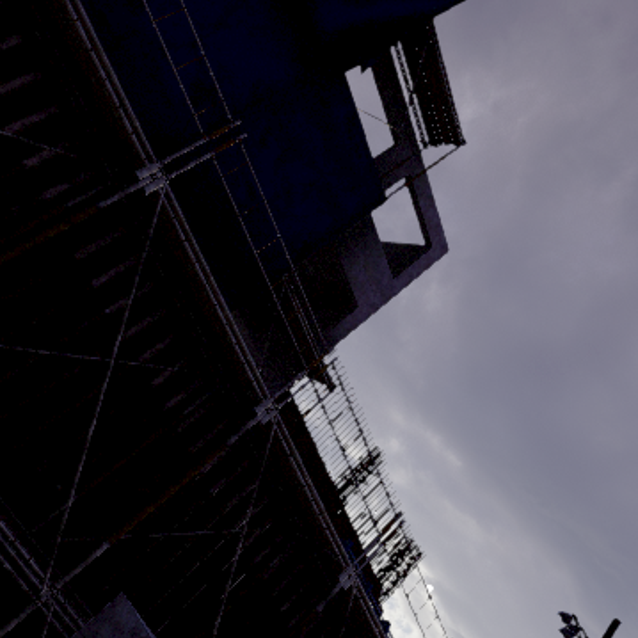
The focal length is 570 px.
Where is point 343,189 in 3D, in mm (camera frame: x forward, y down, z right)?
(15568, -3604, 635)

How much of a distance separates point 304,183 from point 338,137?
167 cm

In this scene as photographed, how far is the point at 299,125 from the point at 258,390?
8.18m

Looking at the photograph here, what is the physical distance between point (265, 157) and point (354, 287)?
6.36m

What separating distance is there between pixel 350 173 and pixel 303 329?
4.54 meters

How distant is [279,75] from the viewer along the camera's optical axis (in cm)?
1365

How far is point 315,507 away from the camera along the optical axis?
9998 millimetres

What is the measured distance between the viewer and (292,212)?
48.0 feet

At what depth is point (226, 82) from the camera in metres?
12.8

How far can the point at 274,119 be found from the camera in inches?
543

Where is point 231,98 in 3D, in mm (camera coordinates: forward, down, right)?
(12920, -5211, -2060)

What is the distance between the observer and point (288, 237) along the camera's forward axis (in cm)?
1465

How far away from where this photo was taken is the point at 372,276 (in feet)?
63.4

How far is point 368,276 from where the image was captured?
19.2 meters

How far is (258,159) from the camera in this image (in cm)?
1366

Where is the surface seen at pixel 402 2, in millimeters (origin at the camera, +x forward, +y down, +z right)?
(15077, -8500, 2194)
